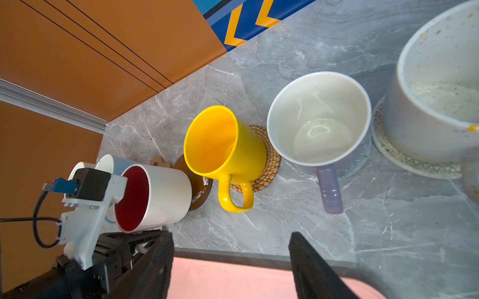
> whats the distance gripper tips -> the woven rattan coaster at 271,160
0.172 m.
> How long is a straight line from the fingertips to the cream crocheted round at 388,152?
0.198 m from the fingertips.
> the paw-print coaster at 158,161 less than 0.14 m from the end effector fingertips
(yes/no)
no
> The red-lined white mug at 160,197 sideways from the fingers: how far?
0.095 m to the left, more or less.
> What is the depth gap between the gripper fingertips and the red-lined white mug at 160,197, along the approach direction only?
Around 0.109 m to go.
> How far left or right should I steer the arm to line up with the lavender mug at 321,121?
Best guess: 0.122 m to the right.
